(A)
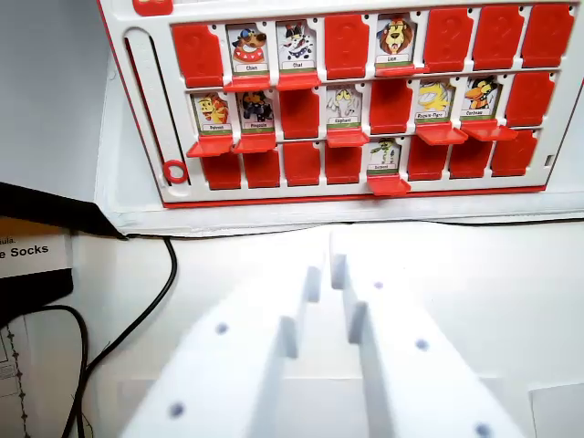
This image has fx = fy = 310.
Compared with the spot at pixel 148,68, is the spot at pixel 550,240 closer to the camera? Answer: No.
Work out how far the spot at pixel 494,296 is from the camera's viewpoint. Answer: ~25.1 cm.
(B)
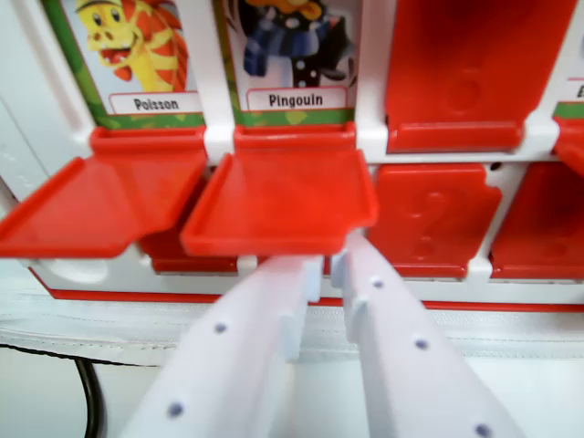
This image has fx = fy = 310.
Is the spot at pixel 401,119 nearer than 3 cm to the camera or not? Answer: No.
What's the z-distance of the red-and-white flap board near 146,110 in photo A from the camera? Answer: ~23.1 cm.
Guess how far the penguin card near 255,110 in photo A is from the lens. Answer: ~23.1 cm.
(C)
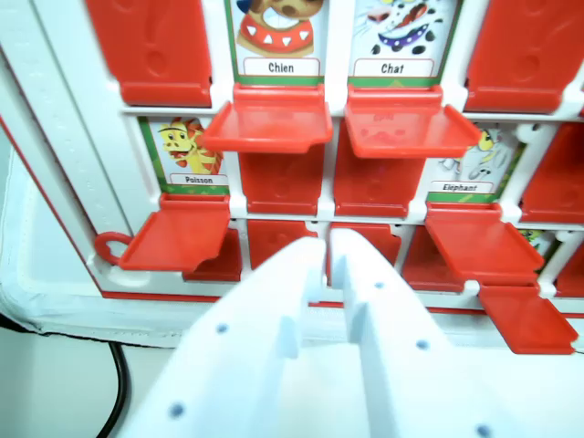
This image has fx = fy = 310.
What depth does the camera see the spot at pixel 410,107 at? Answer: ~8.6 cm.
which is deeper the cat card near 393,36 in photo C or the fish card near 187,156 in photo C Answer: The fish card.
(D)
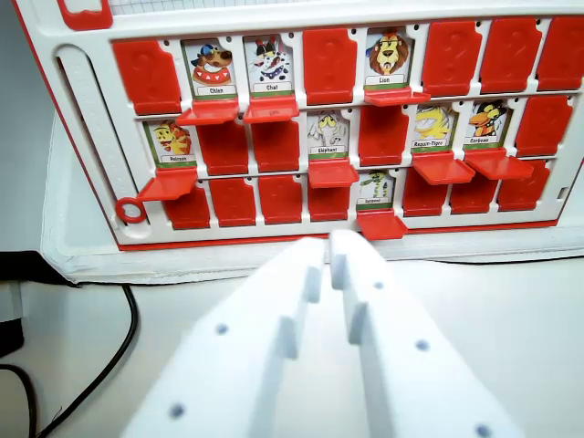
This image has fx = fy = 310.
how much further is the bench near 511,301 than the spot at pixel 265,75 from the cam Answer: ~5.2 cm.
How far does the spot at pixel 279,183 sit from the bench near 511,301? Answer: ~18.6 cm.
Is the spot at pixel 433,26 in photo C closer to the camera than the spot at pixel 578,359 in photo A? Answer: Yes.
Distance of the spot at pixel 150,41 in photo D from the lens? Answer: ~16.2 cm.
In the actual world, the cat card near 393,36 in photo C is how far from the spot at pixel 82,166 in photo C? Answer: ~10.8 cm.
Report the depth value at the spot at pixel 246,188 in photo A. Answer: ~25.9 cm.
